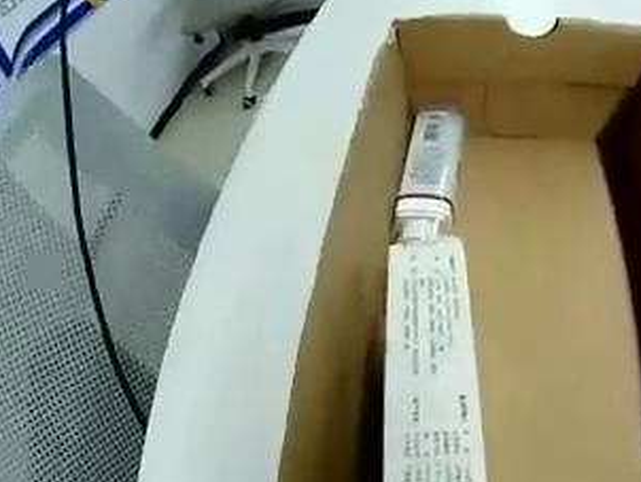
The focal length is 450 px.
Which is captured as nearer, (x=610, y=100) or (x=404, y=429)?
(x=404, y=429)

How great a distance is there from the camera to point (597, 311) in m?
0.181

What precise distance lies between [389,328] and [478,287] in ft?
0.299

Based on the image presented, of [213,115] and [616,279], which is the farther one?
[213,115]

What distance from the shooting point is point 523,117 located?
25.2 cm

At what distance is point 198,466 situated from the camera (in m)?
0.200

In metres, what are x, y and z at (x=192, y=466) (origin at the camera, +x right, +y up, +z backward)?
(-0.071, -0.108, -0.201)

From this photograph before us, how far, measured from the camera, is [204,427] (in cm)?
21.1

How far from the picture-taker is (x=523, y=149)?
25.8cm

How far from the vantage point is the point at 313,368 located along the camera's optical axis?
12.7cm

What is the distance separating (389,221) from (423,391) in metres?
0.108

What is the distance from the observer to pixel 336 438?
0.135m

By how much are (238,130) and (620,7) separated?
5.003 feet

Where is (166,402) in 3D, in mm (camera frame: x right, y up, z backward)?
(-89, -84, -228)

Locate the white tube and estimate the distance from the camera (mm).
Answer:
(431, 164), 228 mm

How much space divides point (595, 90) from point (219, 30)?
2271 millimetres

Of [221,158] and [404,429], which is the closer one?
[404,429]

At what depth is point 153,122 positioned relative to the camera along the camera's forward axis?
6.320ft
